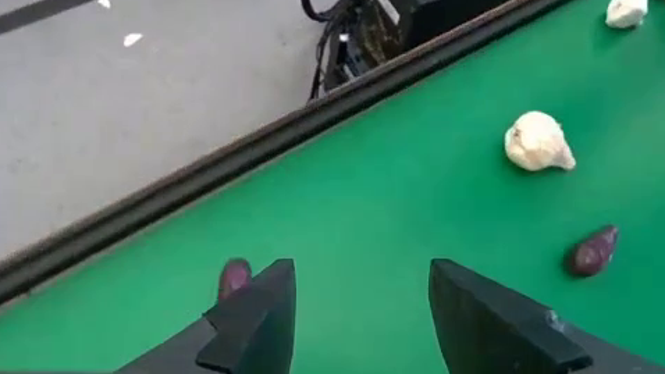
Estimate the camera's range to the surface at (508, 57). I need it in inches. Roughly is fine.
I'd say 17 in.
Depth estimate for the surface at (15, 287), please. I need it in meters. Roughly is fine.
Roughly 0.27 m from the viewpoint.
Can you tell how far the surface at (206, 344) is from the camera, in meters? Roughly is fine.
About 0.06 m.
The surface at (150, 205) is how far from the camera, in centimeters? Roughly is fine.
I'd say 31 cm.
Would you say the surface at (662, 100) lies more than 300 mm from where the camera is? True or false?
true
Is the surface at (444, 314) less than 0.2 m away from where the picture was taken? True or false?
true
